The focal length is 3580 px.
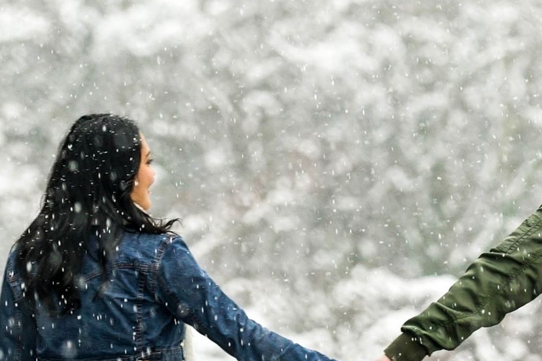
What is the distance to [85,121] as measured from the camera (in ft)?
33.7

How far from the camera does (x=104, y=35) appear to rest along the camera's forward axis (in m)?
62.8

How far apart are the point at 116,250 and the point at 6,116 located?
177 feet

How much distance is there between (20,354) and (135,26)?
52607 mm

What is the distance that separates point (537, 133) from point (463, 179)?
6.21ft

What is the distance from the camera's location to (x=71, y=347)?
1006 cm

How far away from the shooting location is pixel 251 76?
211 ft

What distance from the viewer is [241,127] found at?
216ft

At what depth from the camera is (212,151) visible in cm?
6607

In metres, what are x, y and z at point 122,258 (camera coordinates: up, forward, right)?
(-0.22, 10.08, -0.42)

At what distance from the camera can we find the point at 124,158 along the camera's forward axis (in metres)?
10.1

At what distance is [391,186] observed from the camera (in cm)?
6486

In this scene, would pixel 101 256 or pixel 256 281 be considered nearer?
pixel 101 256

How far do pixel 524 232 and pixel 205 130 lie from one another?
56.6m

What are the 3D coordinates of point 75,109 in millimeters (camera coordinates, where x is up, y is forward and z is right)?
(1293, 65094, -3550)

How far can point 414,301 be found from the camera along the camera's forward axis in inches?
2504

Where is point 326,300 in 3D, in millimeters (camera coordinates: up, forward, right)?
(-2198, 65573, 1020)

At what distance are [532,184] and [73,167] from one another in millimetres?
53554

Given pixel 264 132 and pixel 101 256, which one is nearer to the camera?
pixel 101 256

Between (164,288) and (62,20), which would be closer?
(164,288)

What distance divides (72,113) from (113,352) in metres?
55.6
